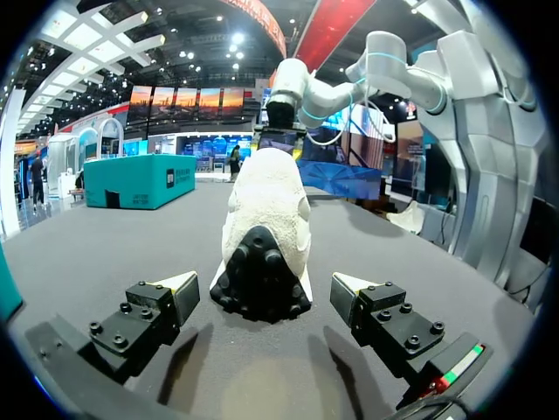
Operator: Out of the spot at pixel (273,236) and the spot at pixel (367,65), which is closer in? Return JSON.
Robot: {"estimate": "spot at pixel (273,236)"}
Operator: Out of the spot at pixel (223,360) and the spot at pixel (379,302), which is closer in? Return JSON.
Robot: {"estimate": "spot at pixel (379,302)"}
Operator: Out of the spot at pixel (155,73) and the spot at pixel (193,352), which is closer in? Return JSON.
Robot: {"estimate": "spot at pixel (193,352)"}
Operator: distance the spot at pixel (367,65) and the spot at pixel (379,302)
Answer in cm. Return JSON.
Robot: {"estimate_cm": 55.2}
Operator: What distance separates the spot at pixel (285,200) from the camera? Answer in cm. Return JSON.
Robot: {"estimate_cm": 12.0}
